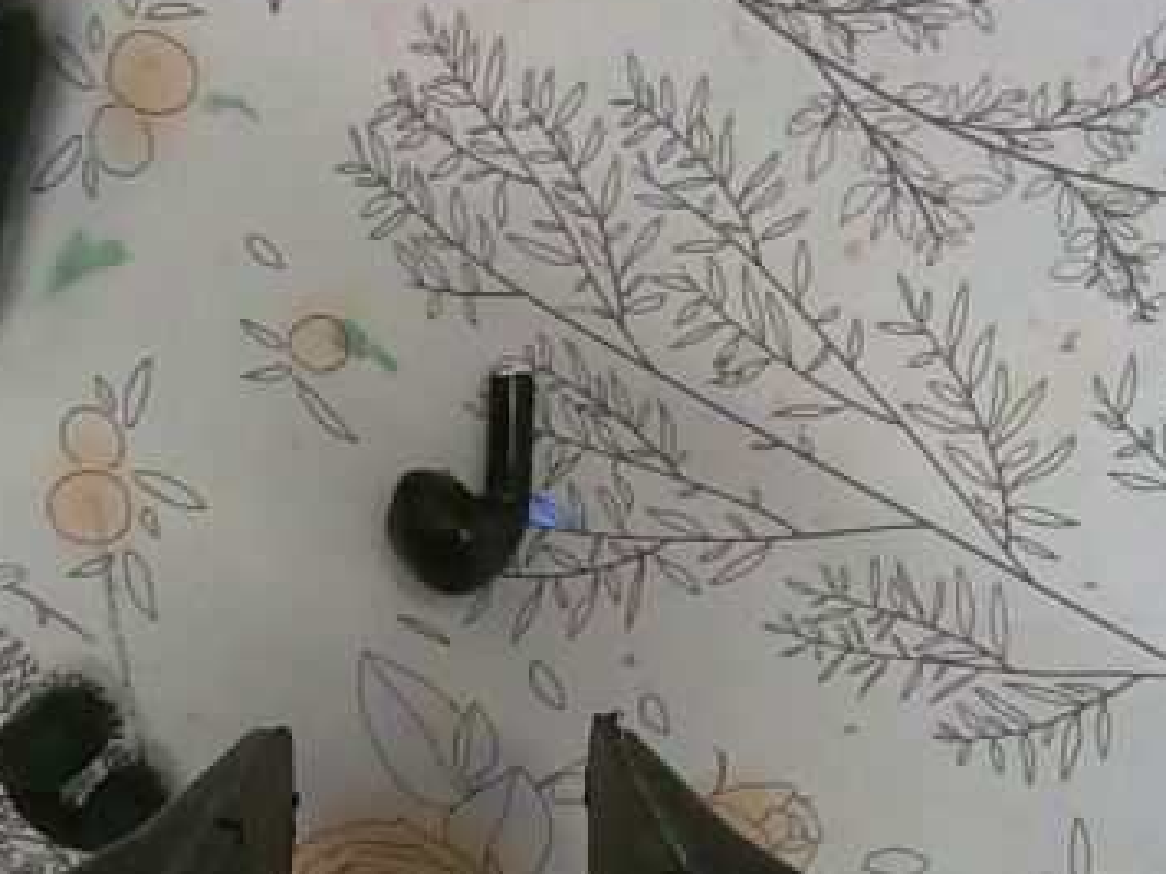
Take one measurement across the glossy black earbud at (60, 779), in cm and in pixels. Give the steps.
Actual span ≈ 1.8 cm
Edges: (17, 808), (124, 738)
Span in the image = √((124 − 17)² + (808 − 738)²) = 128 px
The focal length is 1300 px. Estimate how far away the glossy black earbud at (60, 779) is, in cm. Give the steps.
Depth = focal length × actual span / span in the image = 1300 × 1.8 / 128 = 18.3 cm
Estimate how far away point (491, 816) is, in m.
0.19
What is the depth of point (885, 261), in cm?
16.6
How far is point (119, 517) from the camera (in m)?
0.19
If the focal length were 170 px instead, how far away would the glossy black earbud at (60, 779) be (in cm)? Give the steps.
Depth = focal length × actual span / span in the image = 170 × 1.8 / 128 = 2.4 cm
